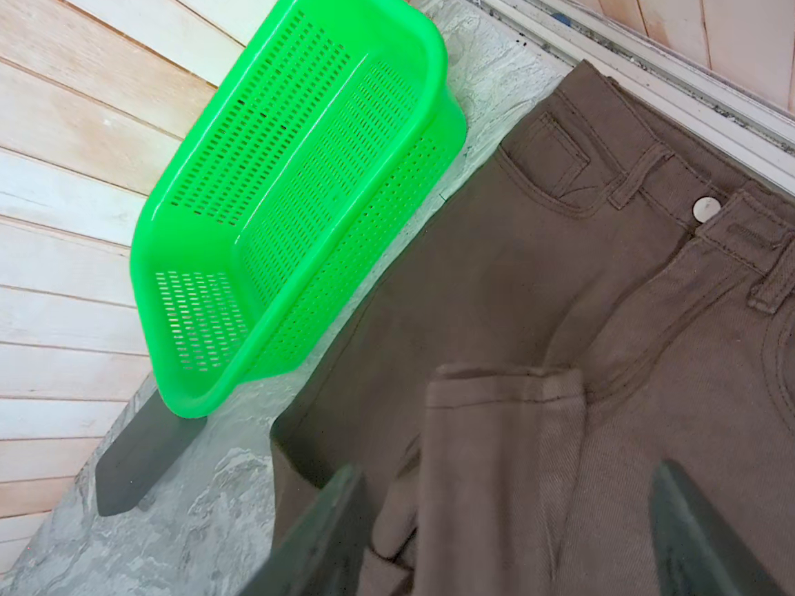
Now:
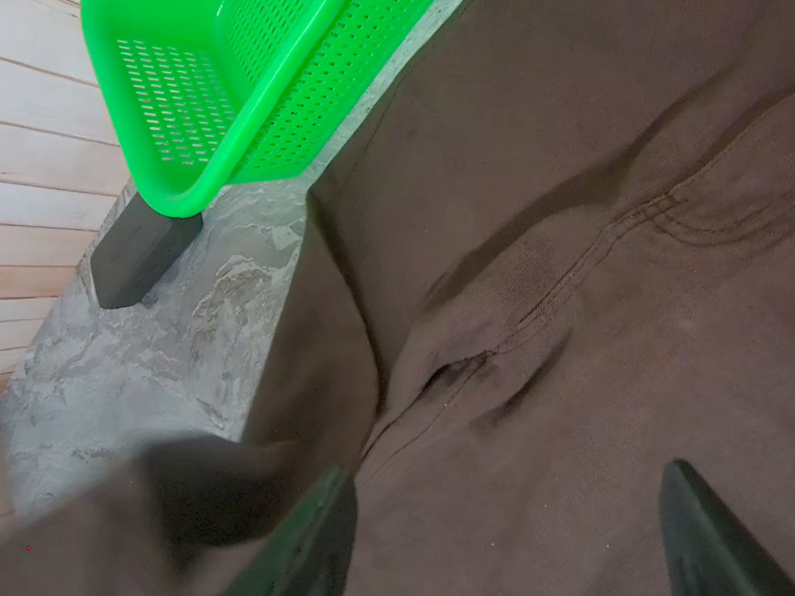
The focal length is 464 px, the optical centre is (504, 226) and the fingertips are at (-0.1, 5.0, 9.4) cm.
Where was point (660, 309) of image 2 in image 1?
[557, 455]
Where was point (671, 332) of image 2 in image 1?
[567, 473]
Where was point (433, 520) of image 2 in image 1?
out of view
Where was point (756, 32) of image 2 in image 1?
[614, 244]
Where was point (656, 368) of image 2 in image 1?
[561, 505]
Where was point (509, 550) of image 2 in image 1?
out of view
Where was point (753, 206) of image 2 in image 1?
[618, 370]
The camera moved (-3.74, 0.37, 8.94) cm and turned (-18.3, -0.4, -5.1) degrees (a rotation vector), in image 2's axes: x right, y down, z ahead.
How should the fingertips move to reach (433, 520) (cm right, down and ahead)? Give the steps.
Match in image 1: out of view, so can't triangulate
Estimated depth ≈ 28.2 cm
Right of the camera ≈ -4.3 cm
Down from the camera ≈ 16.8 cm
Offset = (right, down, depth) - fingertips = (-4.3, 16.8, 28.2) - (-0.1, 5.0, 9.4) = (-4.2, 11.8, 18.8) cm
Would closing now pinch that exact spot? no
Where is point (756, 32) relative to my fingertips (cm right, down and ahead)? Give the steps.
Match in image 1: (614, 244)
Lens distortion: small
With the camera's turn undone = (614, 244) rotated by (18.3, 0.4, 5.1) degrees = (626, 103)
Disparity in x = 626 - 756 = -130 px
Pixels from centre = 626 - 504 = 122 px
Depth = (focal length * move right - pixels from centre * move ahead) / disparity = (464 * (-3.74) - 122 * 8.94) / (-130) = (-1735.36 - 1090.68) / (-130) = -2826.04 / (-130) = 21.7 cm
Right of the camera ≈ 11.8 cm
Down from the camera ≈ -8.6 cm
Offset = (right, down, depth) - fingertips = (11.8, -8.6, 21.7) - (-0.1, 5.0, 9.4) = (11.9, -13.6, 12.3) cm
Would closing now pinch that exact spot? no
